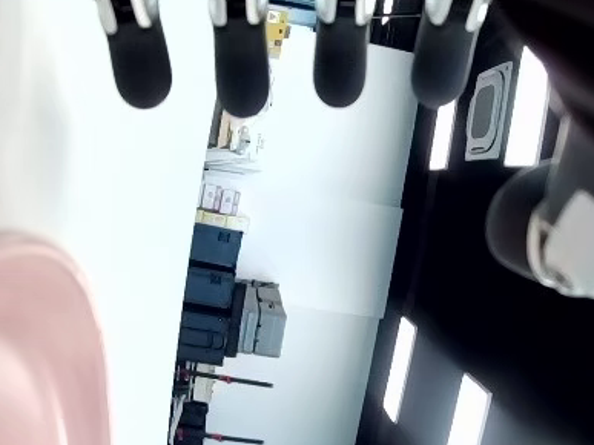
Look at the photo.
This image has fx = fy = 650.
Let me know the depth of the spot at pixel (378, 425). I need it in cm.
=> 447 cm
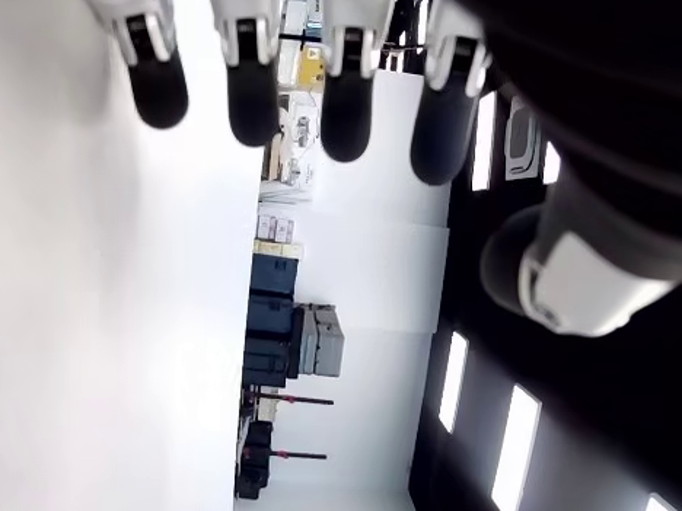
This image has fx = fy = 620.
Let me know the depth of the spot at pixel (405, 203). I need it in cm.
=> 429 cm
